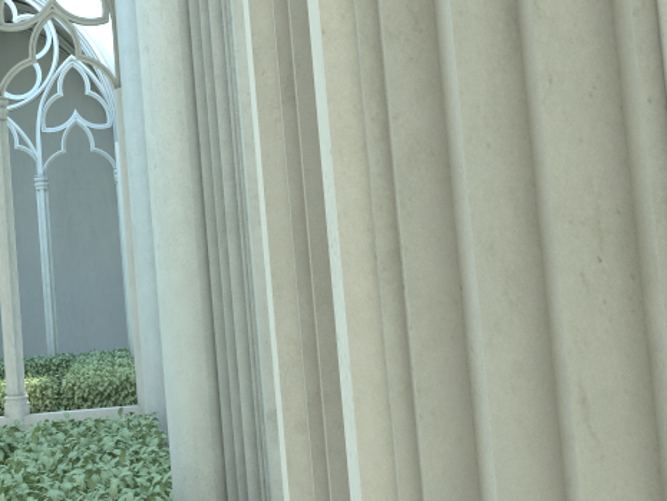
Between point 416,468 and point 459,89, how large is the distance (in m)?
0.26

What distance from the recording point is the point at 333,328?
130 centimetres

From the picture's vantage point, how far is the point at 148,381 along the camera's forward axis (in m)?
9.17

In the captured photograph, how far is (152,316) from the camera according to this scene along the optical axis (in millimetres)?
9153

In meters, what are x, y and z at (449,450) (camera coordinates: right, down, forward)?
(0.08, 0.14, 0.89)

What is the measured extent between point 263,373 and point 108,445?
2598 mm

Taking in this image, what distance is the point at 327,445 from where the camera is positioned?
1.29m

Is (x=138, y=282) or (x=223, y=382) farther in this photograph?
(x=138, y=282)

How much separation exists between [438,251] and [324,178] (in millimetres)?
113

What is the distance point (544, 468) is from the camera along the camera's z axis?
2.81ft

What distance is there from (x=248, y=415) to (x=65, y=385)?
387 inches

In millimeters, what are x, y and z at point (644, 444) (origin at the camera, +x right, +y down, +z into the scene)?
(195, 122, 840)

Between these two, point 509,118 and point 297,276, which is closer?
point 509,118

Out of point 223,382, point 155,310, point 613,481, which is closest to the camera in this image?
point 613,481

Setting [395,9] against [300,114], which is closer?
[395,9]

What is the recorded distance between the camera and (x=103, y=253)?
26.2 metres

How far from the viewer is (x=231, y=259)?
178 inches

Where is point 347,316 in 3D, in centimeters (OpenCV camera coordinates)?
(1, 5, 92)

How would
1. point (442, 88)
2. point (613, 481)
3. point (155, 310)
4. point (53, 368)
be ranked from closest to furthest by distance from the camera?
point (613, 481), point (442, 88), point (155, 310), point (53, 368)

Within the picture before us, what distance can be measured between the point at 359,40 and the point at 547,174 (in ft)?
0.56

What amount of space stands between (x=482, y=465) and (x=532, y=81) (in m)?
0.26

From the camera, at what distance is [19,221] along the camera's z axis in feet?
85.1

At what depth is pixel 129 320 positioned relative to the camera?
720 inches
